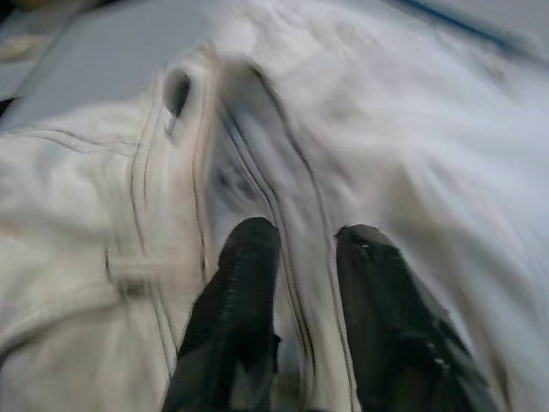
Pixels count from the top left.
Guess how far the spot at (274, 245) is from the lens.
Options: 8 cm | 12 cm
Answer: 8 cm
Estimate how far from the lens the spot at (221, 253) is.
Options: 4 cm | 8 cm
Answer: 8 cm
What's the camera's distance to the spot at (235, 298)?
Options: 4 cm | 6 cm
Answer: 6 cm
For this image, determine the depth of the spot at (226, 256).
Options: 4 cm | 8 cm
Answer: 8 cm
